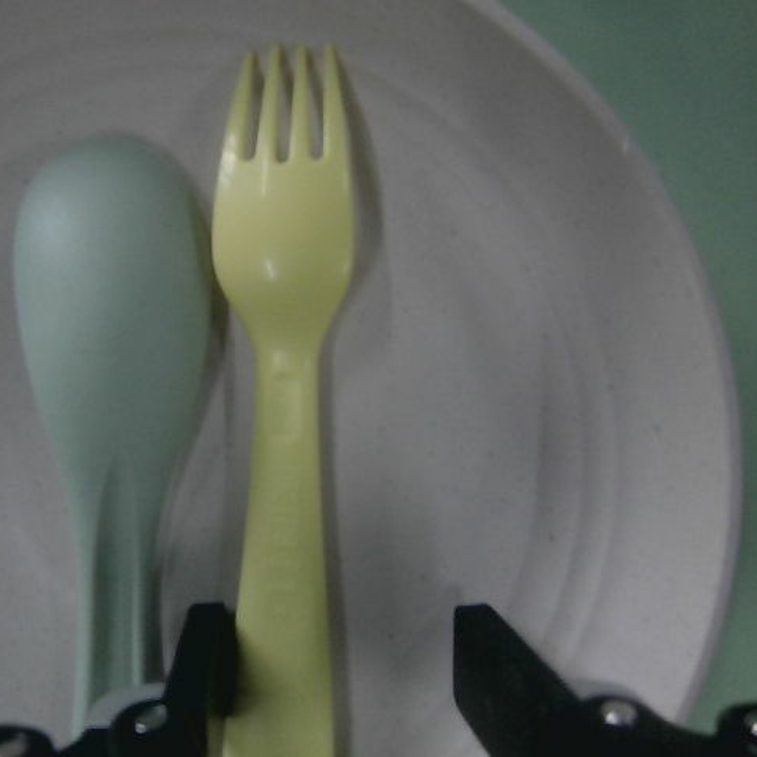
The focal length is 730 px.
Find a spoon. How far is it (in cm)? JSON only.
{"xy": [108, 253], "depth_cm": 13.8}
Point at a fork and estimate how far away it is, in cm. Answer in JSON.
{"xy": [283, 237], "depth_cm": 13.8}
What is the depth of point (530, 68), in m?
0.131
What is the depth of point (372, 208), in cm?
14.9
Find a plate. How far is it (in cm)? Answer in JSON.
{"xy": [532, 418], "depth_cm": 14.8}
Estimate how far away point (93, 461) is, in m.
0.140
